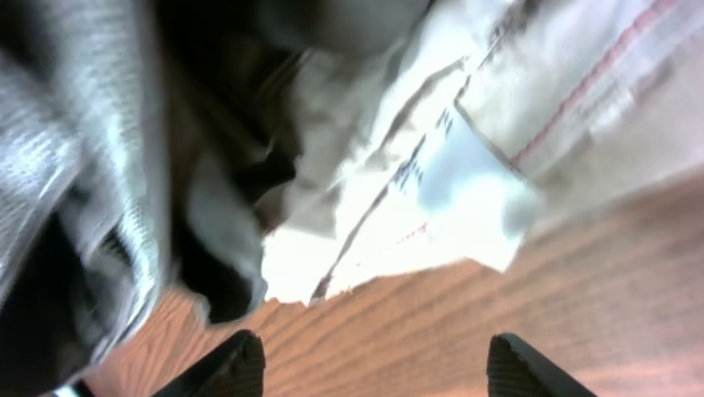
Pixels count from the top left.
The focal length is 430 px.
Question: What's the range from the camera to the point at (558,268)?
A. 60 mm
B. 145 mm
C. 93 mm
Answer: B

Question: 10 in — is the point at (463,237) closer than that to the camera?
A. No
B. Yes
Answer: B

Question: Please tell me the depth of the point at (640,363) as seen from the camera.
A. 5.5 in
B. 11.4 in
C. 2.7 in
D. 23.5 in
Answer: A

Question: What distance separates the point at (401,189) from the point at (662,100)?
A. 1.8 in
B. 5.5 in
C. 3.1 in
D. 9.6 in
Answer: C

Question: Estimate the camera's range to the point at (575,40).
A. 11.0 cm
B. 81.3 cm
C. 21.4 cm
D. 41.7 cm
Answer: A

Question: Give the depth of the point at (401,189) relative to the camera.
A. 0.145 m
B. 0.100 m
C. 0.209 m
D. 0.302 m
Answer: A

